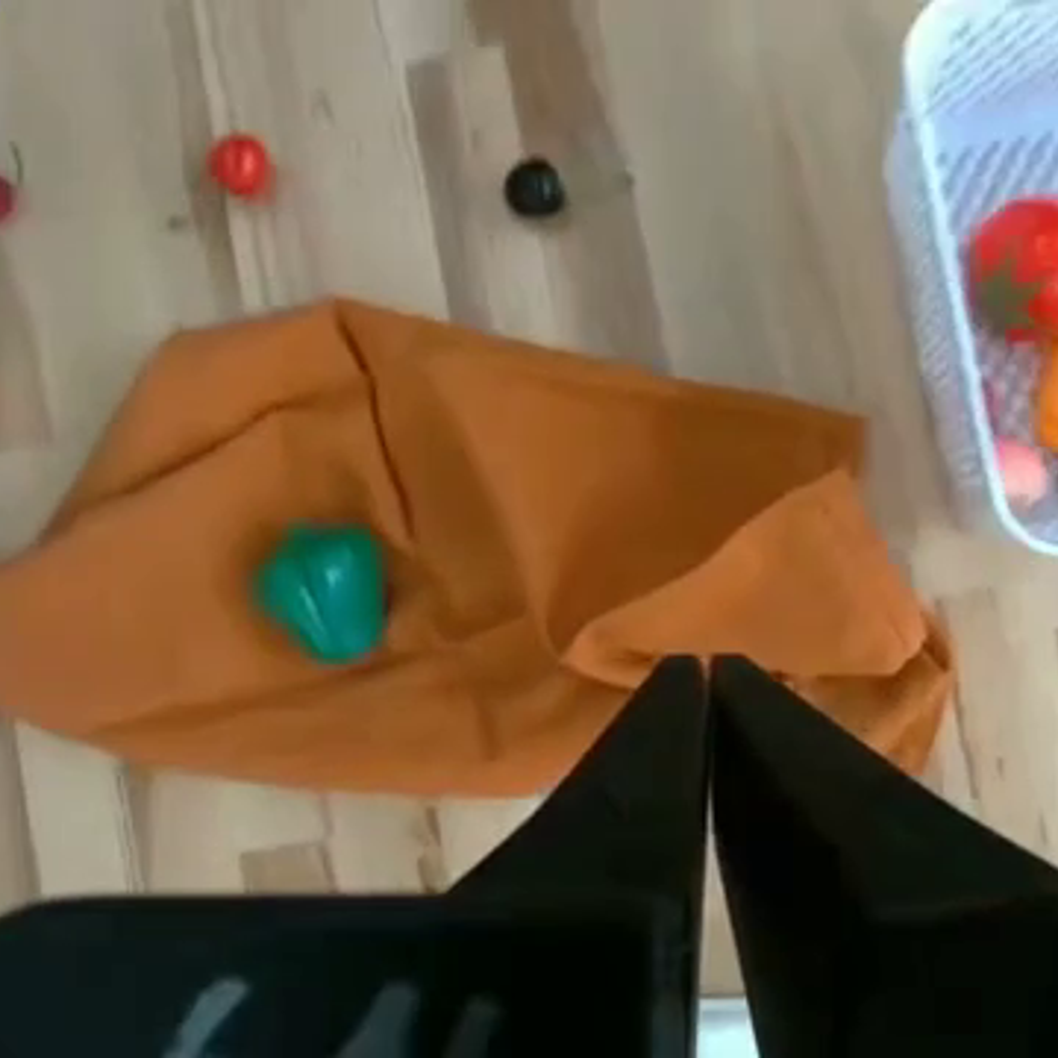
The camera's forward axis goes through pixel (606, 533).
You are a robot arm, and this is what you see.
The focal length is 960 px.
Where is the green pepper located with respect to the camera? Answer as x, y, z in m, with axes x right, y down, z forward.
(-0.117, 0.023, 0.366)
